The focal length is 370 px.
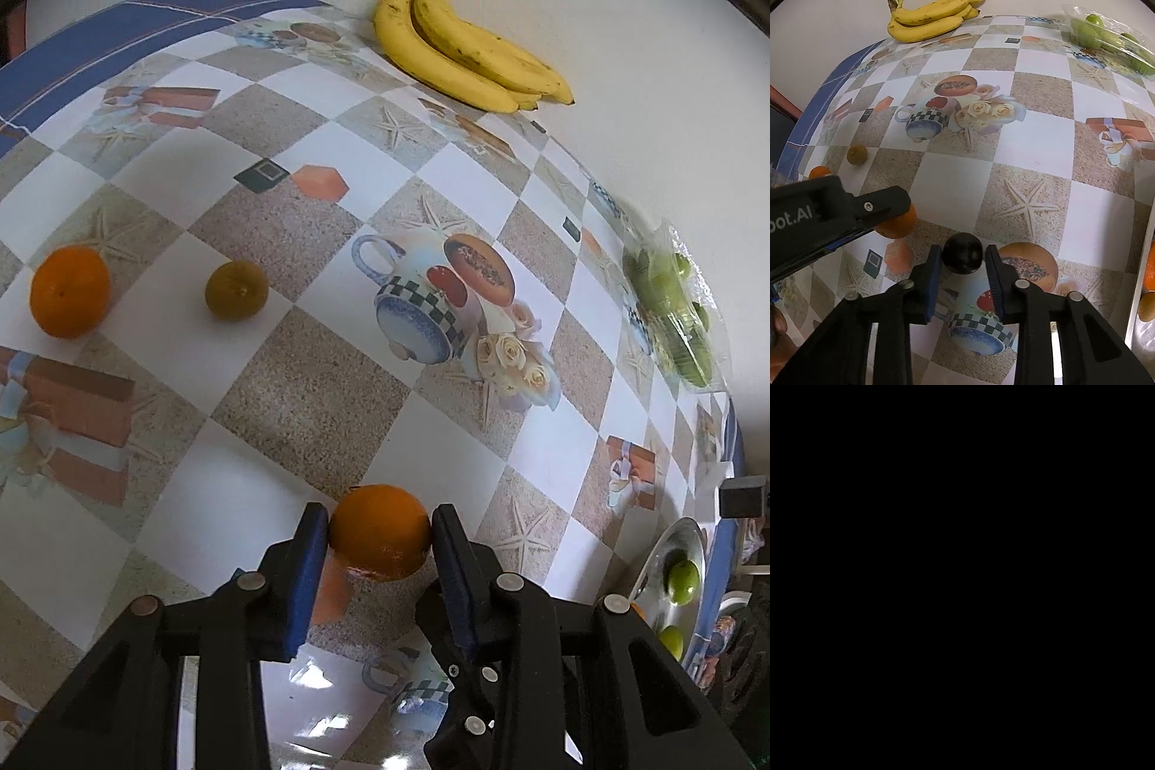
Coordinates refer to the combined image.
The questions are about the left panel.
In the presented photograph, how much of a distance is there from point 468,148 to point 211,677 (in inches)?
12.57

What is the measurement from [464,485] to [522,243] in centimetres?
16.9

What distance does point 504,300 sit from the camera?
208mm

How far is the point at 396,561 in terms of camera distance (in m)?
0.11

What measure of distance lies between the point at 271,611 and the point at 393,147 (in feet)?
0.82

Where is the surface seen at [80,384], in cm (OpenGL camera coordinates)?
(-12.4, 0.4, -11.1)

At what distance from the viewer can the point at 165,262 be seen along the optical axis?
5.37 inches

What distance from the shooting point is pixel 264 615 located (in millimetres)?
64

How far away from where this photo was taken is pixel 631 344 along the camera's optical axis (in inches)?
10.45

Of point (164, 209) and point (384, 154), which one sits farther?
point (384, 154)

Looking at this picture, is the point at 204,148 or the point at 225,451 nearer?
the point at 225,451

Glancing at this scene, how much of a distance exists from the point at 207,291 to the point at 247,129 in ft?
0.41

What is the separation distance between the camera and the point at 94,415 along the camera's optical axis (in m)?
0.11

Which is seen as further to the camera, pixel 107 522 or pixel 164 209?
pixel 164 209

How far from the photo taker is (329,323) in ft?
0.53

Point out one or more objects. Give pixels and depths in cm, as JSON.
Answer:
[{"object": "greenish-brown fruit", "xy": [237, 291], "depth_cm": 12.8}, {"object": "orange", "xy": [379, 530], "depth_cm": 11.0}]

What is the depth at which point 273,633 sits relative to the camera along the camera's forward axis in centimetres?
6.0

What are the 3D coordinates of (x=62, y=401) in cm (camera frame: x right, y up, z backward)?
(-13.2, -0.3, -10.6)
